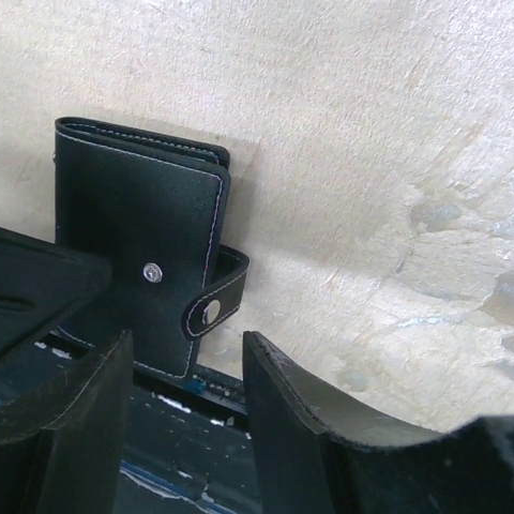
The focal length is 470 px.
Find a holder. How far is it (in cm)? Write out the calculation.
Position in the image: (140, 229)
Opposite edges: (150, 132), (153, 369)
Apparent size = sqrt((153 - 150)^2 + (369 - 132)^2) = 237 px
Physical size ≈ 10.5 cm
Distance = focal length * physical size / apparent size = 470 * 10.5 / 237 = 20.8 cm
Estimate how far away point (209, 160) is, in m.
0.177
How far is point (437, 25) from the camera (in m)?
0.141
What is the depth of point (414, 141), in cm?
15.7
